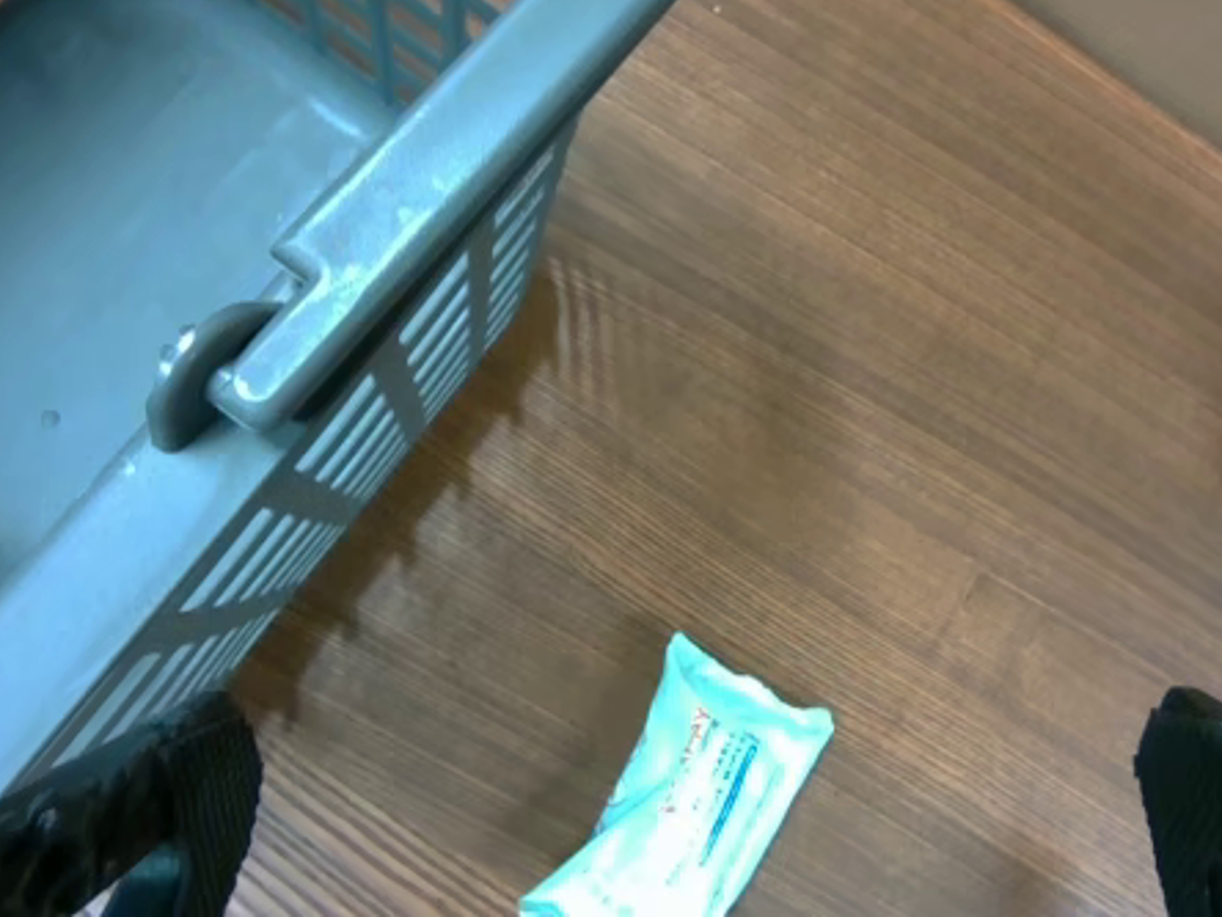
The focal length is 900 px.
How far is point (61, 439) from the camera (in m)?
0.33
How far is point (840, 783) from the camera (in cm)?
38.8
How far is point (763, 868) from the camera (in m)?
0.38
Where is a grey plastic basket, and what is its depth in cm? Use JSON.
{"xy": [125, 133], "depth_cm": 35.9}
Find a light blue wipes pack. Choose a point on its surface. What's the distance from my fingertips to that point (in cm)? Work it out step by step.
Where the fingertips would meet: pixel (693, 740), depth ≈ 9.5 cm
Light blue wipes pack: pixel (722, 761), depth ≈ 35.7 cm
Ahead = object depth - fingertip depth = 35.7 - 9.5 = 26.2 cm
Right of the fingertips ≈ 0.9 cm
Down from the fingertips ≈ 10.1 cm
Straight-line distance = √(ahead² + right² + down²) = √(26.2² + 0.9² + 10.1²) = 28.1 cm
